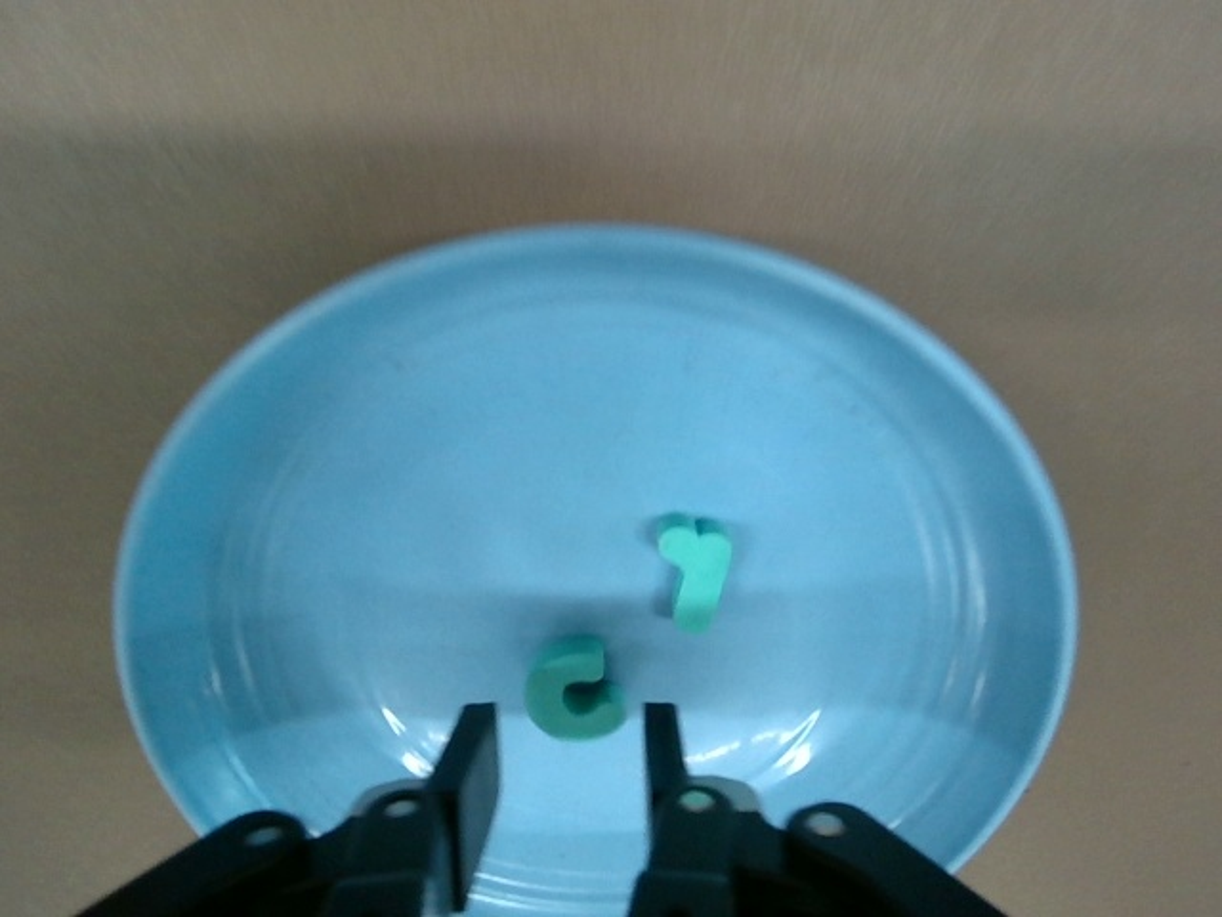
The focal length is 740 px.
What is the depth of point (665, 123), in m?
0.133
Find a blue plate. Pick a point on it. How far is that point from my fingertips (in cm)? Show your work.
Where the fingertips would meet: pixel (570, 746), depth ≈ 16.4 cm
Blue plate: pixel (344, 478), depth ≈ 15.3 cm
Ahead = object depth - fingertip depth = 15.3 - 16.4 = -1.1 cm
Right of the fingertips ≈ -4.6 cm
Down from the fingertips ≈ -6.0 cm
Straight-line distance = √(ahead² + right² + down²) = √((-1.1)² + (-4.6)² + (-6.0)²) = 7.6 cm
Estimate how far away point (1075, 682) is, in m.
0.189
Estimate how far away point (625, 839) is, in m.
0.201
